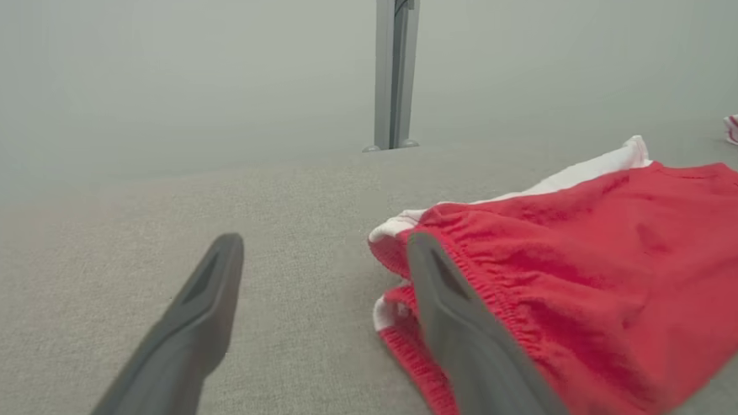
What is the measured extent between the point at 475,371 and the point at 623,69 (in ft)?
3.079

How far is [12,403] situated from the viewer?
175 mm

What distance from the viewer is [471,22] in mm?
716

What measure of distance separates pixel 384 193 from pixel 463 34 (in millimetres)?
489

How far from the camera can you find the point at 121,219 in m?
0.319

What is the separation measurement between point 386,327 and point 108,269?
193 millimetres

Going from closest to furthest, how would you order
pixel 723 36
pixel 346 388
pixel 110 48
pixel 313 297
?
pixel 346 388
pixel 313 297
pixel 110 48
pixel 723 36

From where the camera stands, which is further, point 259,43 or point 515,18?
point 515,18

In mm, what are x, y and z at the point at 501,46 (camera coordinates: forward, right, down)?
(749, 233, -282)

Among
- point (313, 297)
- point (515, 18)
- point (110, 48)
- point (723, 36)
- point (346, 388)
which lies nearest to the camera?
point (346, 388)

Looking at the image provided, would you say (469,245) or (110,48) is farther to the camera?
(110,48)

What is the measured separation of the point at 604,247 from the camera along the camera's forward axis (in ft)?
0.788

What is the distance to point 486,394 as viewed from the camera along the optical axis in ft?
0.217

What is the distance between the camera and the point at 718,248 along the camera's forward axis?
251 millimetres

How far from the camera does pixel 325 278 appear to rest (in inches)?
10.05

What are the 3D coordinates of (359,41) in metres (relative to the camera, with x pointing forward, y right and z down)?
(0.678, -0.015, -0.270)

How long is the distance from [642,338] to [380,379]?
124 mm

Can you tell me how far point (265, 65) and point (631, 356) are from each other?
0.621 m

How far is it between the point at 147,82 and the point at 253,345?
1.834 feet

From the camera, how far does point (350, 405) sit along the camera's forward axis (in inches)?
7.19

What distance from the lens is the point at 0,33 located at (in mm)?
522

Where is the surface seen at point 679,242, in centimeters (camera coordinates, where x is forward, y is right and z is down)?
(26.2, 18.9, 2.1)

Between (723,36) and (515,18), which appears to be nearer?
(515,18)
